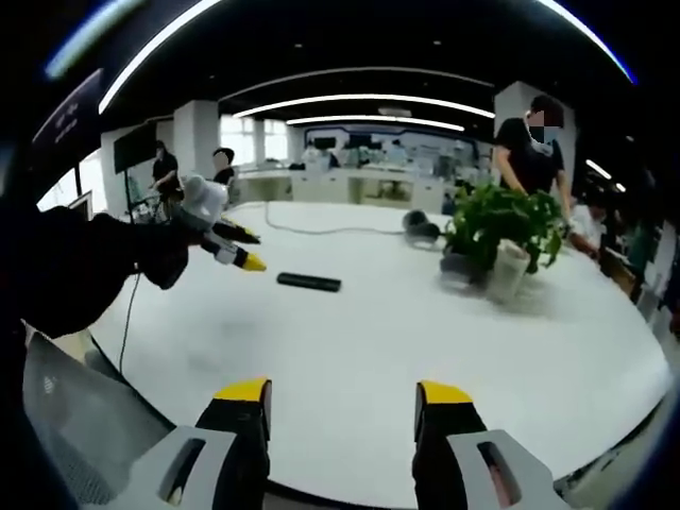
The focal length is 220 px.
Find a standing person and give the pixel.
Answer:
(531,149)

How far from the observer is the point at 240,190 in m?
2.82

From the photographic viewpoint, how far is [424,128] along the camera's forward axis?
4.20m

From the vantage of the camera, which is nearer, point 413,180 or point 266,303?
point 266,303

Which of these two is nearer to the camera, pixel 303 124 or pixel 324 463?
pixel 324 463

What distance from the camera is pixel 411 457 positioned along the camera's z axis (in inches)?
7.34

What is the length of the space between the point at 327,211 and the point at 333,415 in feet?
3.01

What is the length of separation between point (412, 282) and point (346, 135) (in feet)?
17.39

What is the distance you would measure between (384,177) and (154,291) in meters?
2.82

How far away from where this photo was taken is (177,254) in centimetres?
27.1

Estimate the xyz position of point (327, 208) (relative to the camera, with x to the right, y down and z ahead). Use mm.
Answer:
(-64, -324, 1088)

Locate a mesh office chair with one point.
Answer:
(74, 414)

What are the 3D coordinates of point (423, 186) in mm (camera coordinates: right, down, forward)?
(1012, -1068, 2469)

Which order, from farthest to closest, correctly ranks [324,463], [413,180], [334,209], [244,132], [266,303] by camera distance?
[244,132]
[413,180]
[334,209]
[266,303]
[324,463]

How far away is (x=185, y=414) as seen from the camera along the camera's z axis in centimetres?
21.1

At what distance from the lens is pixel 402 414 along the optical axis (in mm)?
240

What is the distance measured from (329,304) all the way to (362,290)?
8.5 cm

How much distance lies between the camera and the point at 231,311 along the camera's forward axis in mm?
412

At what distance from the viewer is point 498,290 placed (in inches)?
16.69
